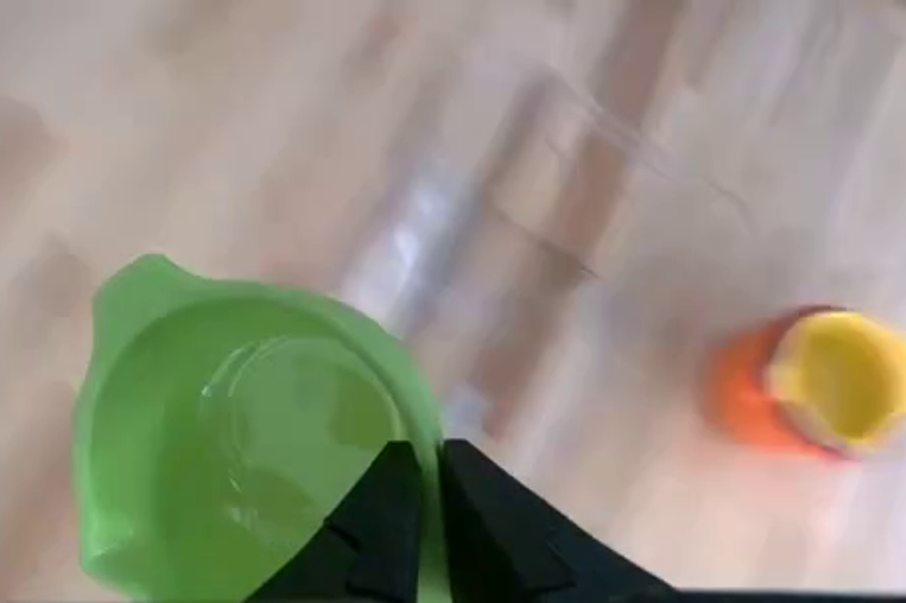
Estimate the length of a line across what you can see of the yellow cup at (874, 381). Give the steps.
Physical span ≈ 7.1 cm
Edges: (851, 453), (891, 329)
Span in the image = sqrt((891 - 851)^2 + (453 - 329)^2) = 130 px
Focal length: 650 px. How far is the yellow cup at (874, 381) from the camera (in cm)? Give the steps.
Depth = focal length * physical span / span in the image = 650 * 7.1 / 130 = 35.5 cm
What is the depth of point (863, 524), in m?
0.395
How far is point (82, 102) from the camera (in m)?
0.364
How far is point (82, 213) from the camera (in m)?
0.353
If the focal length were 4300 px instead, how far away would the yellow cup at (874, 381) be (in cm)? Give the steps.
Depth = focal length * physical span / span in the image = 4300 * 7.1 / 130 = 234.8 cm
